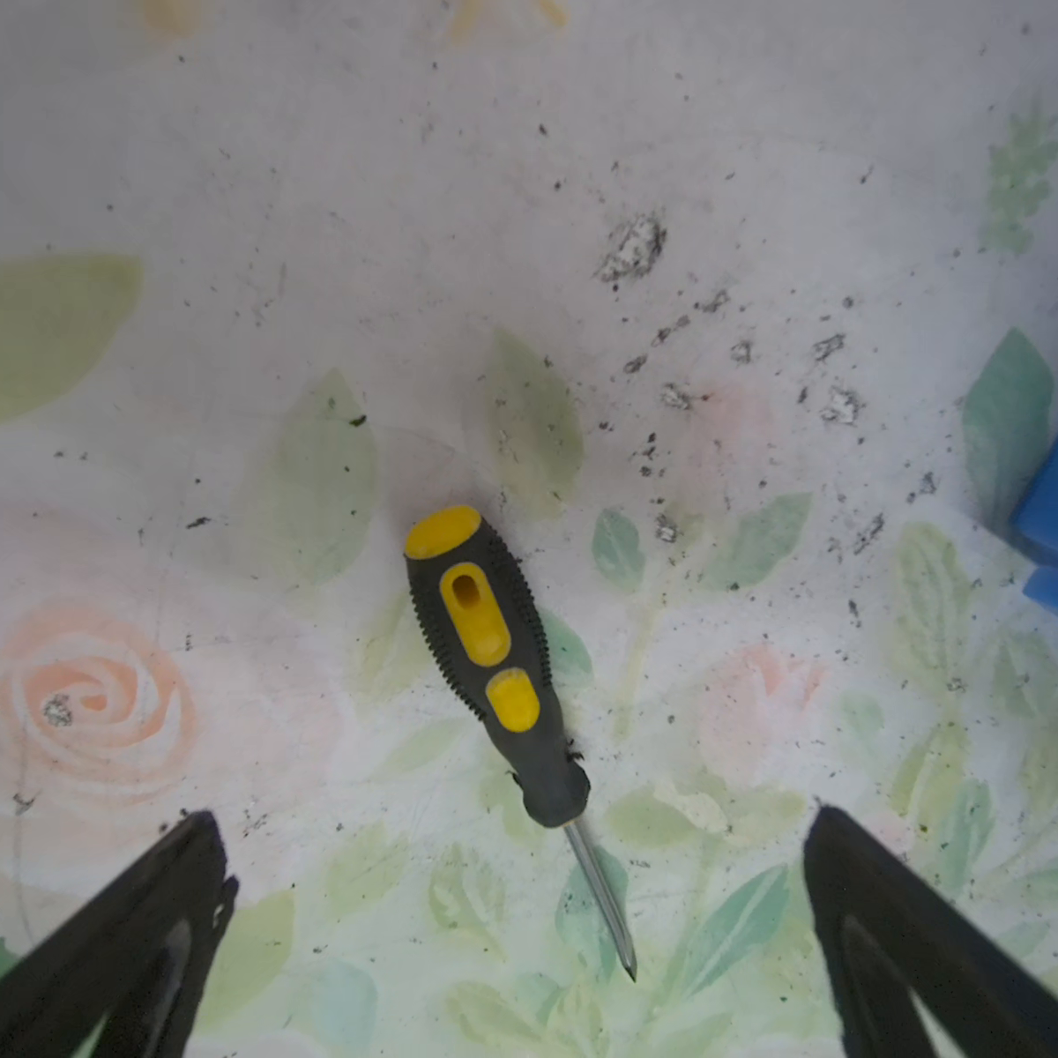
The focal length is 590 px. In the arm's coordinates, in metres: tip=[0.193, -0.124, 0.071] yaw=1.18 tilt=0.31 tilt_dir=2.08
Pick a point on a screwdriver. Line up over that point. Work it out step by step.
Screwdriver: pixel (472, 597)
Spot straight below the gripper: (479, 709)
Gap right in the picture ≈ -0.001 m
Gap up in the picture ≈ 0.026 m
Picture right, in the arm's axes = (cos(yaw), sin(yaw)) = (cos(1.18), sin(1.18)) = (0.381, 0.925)
Picture up, in the arm's axes = (-sin(yaw), cos(yaw)) = (-0.925, 0.381)
Move = gap right · picture right + gap up · picture up = -0.001 · (0.381, 0.925) + 0.026 · (-0.925, 0.381) = (-0.024, 0.009) m
Goal = tip + move = (0.193, -0.124) + (-0.024, 0.009) = (0.169, -0.115) m
Length of the move = √((-0.024)² + 0.009²) = 0.026 m
Lined up before the move (within 0.02 m)? 0.026 ≥ 0.02, so no
